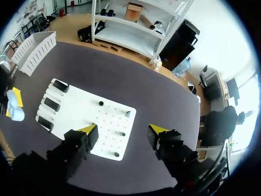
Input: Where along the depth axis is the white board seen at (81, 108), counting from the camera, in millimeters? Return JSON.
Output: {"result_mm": 212}
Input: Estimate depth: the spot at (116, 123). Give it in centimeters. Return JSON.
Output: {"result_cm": 22.2}
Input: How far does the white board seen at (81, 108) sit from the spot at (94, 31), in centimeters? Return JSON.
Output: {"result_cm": 145.4}
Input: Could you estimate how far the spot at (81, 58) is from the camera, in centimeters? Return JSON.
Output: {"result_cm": 27.4}
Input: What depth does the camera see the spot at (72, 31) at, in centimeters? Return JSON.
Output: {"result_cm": 133.6}
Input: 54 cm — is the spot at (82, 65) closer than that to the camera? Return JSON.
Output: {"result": true}
